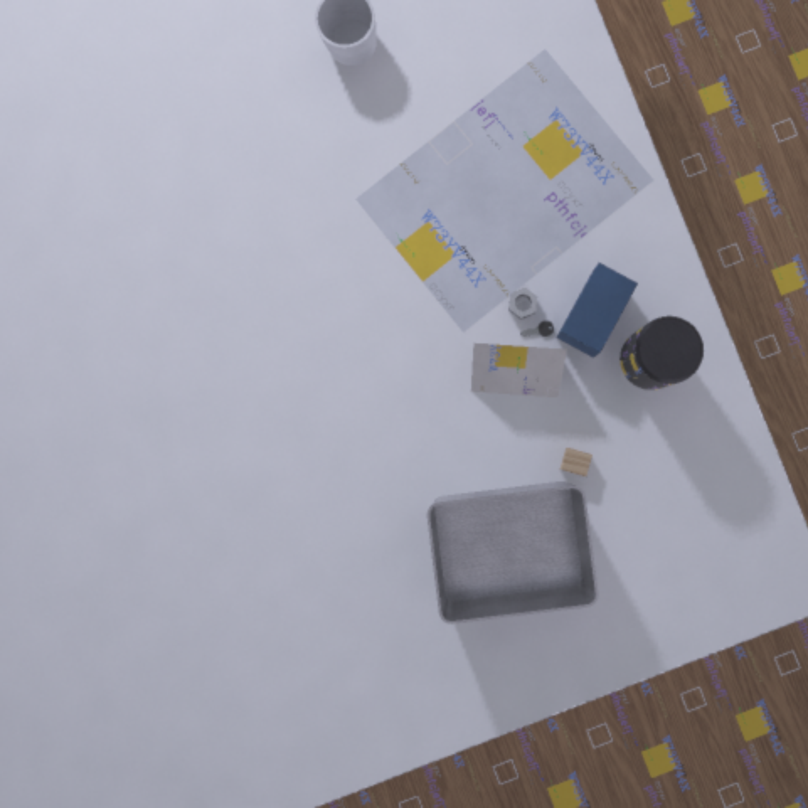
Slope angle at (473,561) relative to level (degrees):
0 deg
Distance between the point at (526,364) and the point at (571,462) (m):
0.13 m
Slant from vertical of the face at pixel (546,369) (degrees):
36 deg
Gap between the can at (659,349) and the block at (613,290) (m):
0.02 m
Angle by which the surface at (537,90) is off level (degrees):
0 deg
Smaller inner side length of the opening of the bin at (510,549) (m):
0.12 m
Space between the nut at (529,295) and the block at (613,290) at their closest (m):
0.04 m
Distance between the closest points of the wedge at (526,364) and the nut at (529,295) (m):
0.04 m
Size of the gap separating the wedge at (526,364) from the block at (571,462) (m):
0.06 m
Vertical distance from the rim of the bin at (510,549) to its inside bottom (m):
0.11 m
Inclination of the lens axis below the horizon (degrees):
85 deg
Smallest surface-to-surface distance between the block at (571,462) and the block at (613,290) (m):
0.11 m
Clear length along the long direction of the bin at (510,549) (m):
0.16 m
